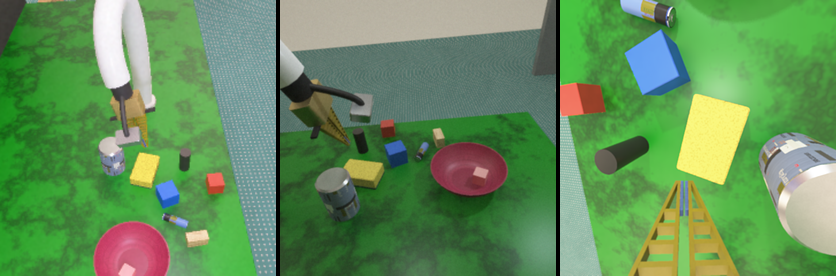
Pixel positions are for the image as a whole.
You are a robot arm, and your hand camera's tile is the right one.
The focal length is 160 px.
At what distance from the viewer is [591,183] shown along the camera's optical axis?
1.005 feet

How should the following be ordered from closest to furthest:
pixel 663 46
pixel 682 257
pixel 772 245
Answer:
pixel 663 46 < pixel 772 245 < pixel 682 257

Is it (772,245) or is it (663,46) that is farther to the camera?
(772,245)

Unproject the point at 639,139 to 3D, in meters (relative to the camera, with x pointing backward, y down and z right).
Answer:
(-0.243, 0.002, -0.093)

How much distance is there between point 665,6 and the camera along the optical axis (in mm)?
187

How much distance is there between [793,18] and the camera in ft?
0.59

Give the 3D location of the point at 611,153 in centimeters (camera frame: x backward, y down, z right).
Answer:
(-18.3, 1.8, -10.4)

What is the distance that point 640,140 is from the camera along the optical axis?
24.2cm

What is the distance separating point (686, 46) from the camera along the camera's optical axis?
0.21 m

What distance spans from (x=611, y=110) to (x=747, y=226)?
0.964ft

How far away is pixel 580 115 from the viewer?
0.899 feet

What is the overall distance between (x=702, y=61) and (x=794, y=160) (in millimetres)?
161

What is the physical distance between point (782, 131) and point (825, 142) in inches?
1.98

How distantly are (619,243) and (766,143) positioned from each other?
0.36 m

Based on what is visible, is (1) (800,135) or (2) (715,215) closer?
(1) (800,135)

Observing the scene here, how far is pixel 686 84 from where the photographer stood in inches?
8.72

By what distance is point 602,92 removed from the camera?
25.4cm
